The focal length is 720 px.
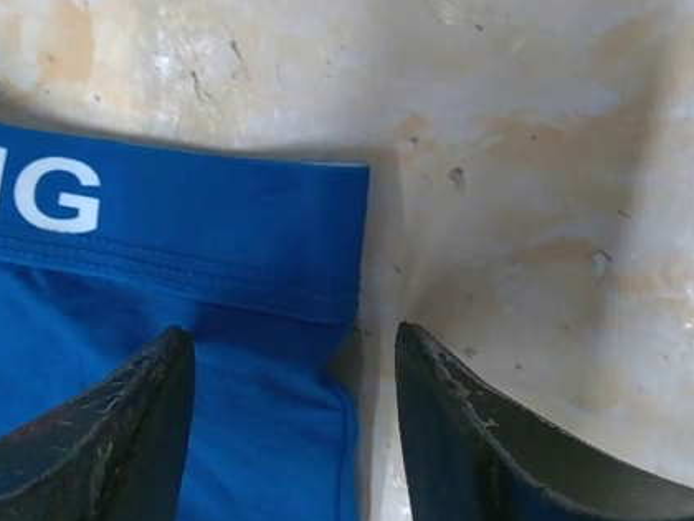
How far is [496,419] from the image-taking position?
0.314 feet

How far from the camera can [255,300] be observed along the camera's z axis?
0.15 meters

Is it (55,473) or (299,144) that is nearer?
(55,473)

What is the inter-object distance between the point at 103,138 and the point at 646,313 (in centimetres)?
11.8

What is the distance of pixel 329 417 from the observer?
0.525ft

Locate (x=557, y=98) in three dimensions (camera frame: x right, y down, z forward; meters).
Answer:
(0.036, -0.028, 0.124)

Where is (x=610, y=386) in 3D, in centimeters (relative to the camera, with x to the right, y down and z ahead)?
(5.1, 2.4, 14.1)

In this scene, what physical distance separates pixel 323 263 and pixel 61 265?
64mm

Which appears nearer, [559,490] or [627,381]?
[559,490]

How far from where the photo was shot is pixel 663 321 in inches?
5.24

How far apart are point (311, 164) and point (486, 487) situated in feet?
0.27

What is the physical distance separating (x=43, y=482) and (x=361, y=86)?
0.297 feet

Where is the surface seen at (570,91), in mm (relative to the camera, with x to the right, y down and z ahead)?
(38, -29, 123)

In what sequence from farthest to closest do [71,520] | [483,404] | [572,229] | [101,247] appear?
[101,247] → [572,229] → [483,404] → [71,520]

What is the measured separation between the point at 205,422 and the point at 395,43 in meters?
0.10

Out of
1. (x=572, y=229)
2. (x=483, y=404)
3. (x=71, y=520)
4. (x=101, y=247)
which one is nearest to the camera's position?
(x=71, y=520)

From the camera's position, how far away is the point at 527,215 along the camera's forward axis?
0.13m

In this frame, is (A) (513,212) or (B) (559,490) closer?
(B) (559,490)

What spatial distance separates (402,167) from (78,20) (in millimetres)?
76

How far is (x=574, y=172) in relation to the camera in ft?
0.42

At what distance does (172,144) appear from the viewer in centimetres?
15.2

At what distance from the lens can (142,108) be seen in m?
0.15

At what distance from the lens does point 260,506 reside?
0.17 meters
